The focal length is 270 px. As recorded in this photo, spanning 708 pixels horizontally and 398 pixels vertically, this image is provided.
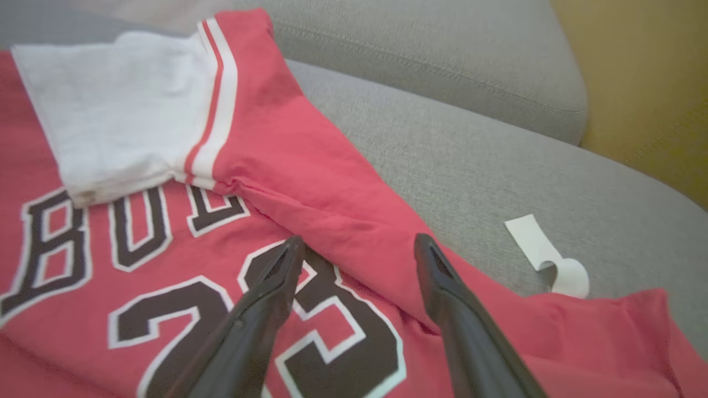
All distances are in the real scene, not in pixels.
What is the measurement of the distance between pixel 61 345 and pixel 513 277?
0.649 ft

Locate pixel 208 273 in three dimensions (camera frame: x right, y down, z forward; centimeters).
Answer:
(-6.3, 2.3, 11.7)

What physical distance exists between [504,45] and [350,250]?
425 mm

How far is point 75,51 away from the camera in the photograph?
14.0 cm

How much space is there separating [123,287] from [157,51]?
143 millimetres

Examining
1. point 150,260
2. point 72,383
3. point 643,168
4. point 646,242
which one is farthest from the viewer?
point 643,168

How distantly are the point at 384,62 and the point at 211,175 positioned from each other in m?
0.322

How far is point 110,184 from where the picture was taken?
126mm

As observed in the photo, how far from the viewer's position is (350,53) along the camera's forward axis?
36.6 centimetres

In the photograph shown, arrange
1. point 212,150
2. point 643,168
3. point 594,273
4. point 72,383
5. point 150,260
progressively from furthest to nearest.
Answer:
1. point 643,168
2. point 594,273
3. point 212,150
4. point 150,260
5. point 72,383

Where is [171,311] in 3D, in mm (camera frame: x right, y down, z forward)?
(-71, 35, 105)

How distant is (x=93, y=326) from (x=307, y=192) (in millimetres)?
98

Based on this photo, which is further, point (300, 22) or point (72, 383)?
point (300, 22)

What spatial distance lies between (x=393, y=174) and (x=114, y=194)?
5.90 inches

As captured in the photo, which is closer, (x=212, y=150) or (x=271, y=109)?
(x=212, y=150)

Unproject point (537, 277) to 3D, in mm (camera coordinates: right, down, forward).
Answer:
(103, 32, 152)

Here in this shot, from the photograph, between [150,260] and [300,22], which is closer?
[150,260]

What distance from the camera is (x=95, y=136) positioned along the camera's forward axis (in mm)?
132

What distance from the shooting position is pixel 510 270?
5.97 inches

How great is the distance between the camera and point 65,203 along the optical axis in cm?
12.4

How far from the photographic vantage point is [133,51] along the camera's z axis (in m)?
0.154

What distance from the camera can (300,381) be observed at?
0.278ft

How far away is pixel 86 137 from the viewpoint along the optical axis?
131 mm
